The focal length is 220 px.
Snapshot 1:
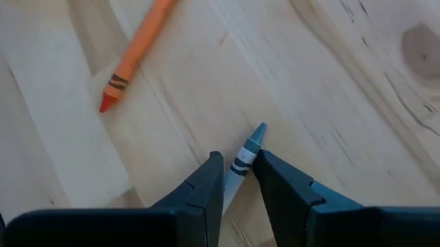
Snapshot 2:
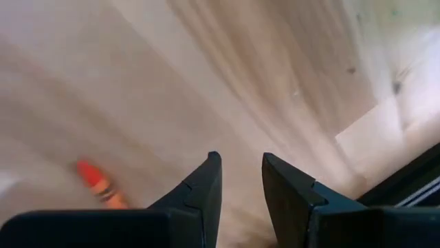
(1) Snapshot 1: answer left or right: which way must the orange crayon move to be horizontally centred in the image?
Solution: Right.
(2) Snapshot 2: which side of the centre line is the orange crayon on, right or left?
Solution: Left.
